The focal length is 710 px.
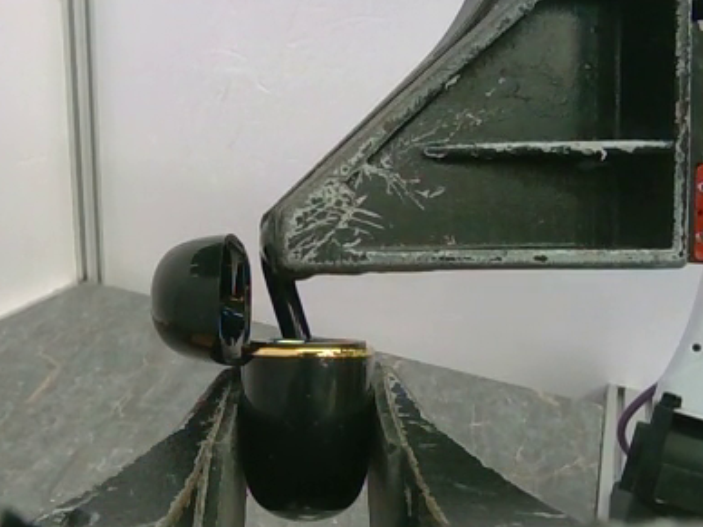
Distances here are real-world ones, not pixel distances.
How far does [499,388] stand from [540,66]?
27.27 inches

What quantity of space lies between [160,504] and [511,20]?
110 millimetres

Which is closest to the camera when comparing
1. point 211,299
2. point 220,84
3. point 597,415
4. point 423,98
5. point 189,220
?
point 211,299

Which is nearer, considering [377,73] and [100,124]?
[377,73]

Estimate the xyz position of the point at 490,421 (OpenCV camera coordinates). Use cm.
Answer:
(14.2, 16.3, 73.3)

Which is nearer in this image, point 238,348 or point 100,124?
point 238,348

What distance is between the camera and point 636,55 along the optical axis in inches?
5.84

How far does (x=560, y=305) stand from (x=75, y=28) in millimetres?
698

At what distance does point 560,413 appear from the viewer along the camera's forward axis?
0.758m

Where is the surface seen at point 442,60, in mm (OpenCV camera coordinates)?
(18, -40, 143)

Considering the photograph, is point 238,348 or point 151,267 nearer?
point 238,348

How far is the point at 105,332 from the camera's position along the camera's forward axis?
0.846 meters

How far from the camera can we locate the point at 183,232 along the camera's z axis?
96.4cm

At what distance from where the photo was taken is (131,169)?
0.966 m

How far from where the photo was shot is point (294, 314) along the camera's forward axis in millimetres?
139

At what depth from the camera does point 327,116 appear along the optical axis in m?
0.849

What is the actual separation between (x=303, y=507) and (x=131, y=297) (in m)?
0.879

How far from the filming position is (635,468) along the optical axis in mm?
493

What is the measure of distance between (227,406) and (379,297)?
30.12 inches

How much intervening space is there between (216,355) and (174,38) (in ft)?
2.807

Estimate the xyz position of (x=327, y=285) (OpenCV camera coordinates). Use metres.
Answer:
(-0.032, 0.028, 0.905)

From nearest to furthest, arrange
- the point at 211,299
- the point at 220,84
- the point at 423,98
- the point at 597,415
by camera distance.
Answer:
1. the point at 211,299
2. the point at 423,98
3. the point at 597,415
4. the point at 220,84

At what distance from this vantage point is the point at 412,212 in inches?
5.61
